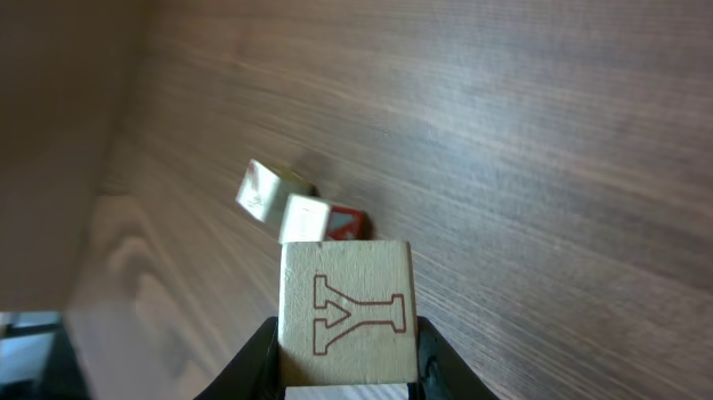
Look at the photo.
The distance between the lens and pixel (464, 328) is 168 mm.
Between pixel (111, 256) and pixel (163, 378), the one that comes first in depth is pixel (163, 378).
The estimated distance from pixel (111, 256) to pixel (314, 141) is 361 mm.
